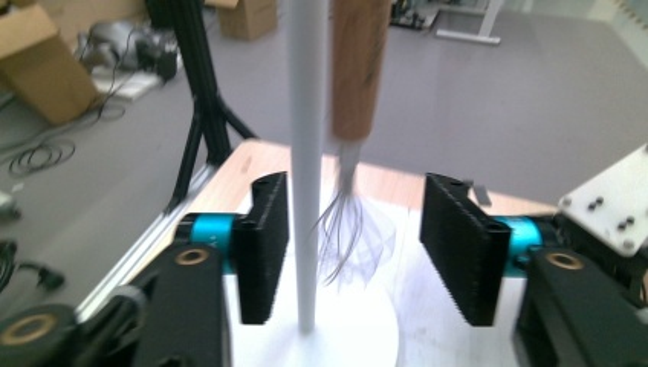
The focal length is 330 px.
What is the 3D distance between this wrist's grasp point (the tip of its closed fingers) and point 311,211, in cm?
11.6

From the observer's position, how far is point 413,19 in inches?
103.94

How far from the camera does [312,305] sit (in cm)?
32.9

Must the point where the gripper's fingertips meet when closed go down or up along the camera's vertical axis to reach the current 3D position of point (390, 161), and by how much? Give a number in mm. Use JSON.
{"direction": "up", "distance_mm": 112}

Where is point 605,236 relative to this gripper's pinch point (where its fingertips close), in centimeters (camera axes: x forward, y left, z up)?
(12.6, -19.6, -3.1)

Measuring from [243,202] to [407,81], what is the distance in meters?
1.811

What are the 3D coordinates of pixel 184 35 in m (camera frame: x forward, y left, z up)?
(1.105, 0.469, 0.495)

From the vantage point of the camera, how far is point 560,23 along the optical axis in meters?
2.924

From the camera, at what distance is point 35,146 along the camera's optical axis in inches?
61.34

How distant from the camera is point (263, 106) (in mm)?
1869

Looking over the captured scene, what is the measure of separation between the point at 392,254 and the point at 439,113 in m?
1.562

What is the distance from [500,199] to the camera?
21.83 inches

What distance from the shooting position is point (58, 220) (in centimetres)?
126.0

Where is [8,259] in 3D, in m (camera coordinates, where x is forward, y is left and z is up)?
(1.030, 0.986, -0.236)

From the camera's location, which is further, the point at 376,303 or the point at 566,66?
the point at 566,66

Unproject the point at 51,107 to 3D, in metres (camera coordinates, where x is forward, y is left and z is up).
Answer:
(1.594, 1.323, 0.368)

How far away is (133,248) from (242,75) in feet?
4.346

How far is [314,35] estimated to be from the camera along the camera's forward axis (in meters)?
0.146

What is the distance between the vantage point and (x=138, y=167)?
148.6 centimetres

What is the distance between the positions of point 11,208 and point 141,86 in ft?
3.020

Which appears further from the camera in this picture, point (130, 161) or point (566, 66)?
point (566, 66)

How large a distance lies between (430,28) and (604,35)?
1.475 metres

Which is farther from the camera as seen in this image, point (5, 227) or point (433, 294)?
point (5, 227)

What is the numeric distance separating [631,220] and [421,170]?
129.1 cm

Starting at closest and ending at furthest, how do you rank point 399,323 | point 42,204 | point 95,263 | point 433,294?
point 399,323 < point 433,294 < point 95,263 < point 42,204

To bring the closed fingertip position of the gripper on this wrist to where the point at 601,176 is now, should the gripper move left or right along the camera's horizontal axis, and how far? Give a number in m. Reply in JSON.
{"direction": "right", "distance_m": 0.208}

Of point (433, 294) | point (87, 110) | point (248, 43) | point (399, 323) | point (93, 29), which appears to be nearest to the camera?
point (399, 323)
